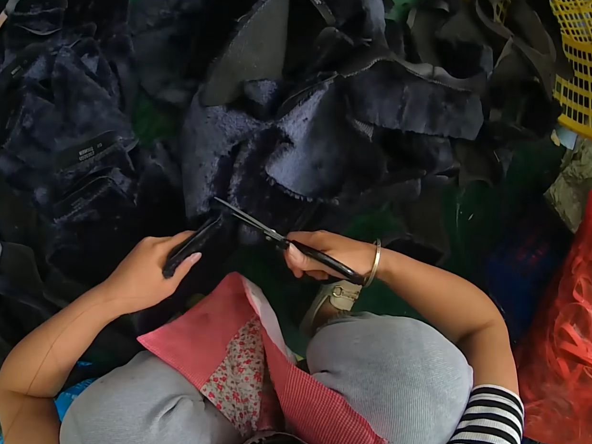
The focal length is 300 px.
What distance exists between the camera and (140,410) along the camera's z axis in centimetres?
17.6

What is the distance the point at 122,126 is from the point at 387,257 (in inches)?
14.28

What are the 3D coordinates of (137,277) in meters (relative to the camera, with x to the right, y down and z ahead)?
(-0.158, 0.057, 0.261)

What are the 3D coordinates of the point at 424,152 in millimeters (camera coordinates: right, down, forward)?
(200, -105, 411)

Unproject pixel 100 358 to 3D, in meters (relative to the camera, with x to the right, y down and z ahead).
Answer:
(-0.485, 0.357, 0.571)

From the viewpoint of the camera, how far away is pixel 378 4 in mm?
327

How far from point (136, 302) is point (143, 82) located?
0.968 feet

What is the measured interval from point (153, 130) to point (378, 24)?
37.0cm

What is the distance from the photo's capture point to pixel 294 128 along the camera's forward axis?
336 mm

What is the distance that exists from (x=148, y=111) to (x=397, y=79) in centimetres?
36.6

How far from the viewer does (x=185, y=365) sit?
266 millimetres

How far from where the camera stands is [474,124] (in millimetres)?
437

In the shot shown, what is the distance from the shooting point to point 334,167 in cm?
39.8

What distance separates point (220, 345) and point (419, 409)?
0.266 meters

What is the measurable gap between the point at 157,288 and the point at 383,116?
13.07 inches

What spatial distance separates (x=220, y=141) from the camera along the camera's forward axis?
1.003ft

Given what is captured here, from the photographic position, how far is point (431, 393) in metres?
0.172

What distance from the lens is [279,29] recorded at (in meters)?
0.292
